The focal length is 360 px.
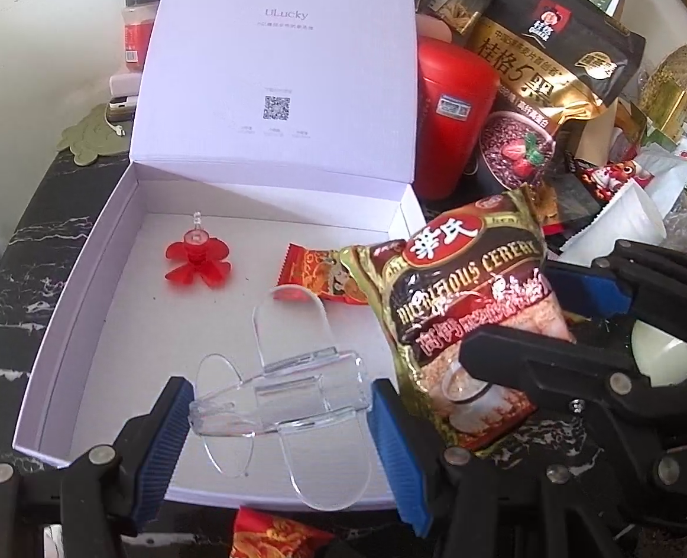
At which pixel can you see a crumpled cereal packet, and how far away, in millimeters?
(464, 322), 100 millimeters

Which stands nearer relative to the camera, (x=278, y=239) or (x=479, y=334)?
(x=479, y=334)

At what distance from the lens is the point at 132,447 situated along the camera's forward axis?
7.0cm

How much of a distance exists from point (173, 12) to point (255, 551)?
380 mm

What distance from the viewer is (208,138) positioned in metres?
0.244

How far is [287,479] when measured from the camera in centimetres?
17.8

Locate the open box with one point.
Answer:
[103, 239]

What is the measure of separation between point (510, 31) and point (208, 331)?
431mm

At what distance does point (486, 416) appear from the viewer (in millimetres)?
98

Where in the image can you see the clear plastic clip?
(287, 399)

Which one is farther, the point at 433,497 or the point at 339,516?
the point at 339,516

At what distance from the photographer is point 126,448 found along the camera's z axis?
6.9 cm

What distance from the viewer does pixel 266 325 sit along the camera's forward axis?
0.236 m

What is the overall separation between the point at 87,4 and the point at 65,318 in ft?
1.399

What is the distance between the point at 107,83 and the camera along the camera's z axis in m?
0.372

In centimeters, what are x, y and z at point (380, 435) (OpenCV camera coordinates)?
(1.3, 4.7, 10.3)

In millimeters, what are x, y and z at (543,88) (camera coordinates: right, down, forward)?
(205, -184, 284)

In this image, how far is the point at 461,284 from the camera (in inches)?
3.95

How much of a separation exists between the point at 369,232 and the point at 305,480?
207 mm

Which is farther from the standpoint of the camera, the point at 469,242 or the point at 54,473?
the point at 469,242
